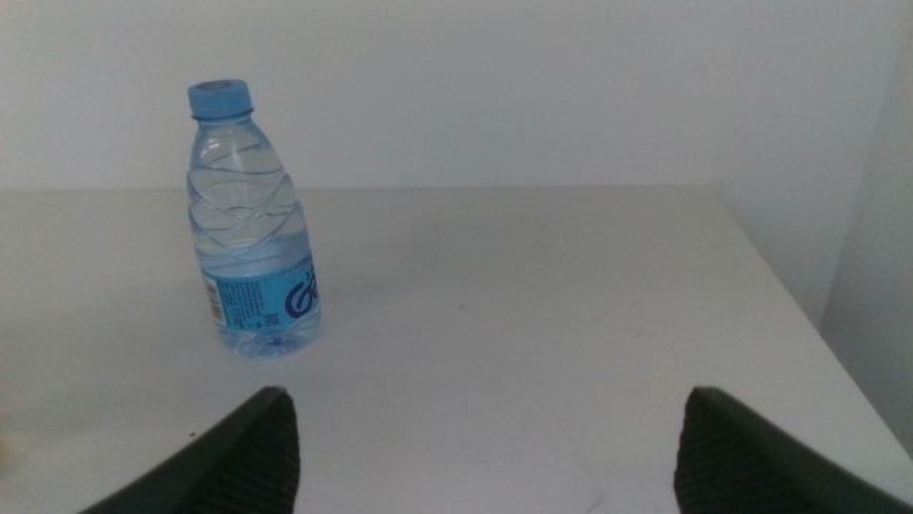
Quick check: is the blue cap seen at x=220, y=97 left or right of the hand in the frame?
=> left
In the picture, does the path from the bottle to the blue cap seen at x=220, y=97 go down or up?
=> up
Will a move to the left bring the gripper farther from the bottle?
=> nope
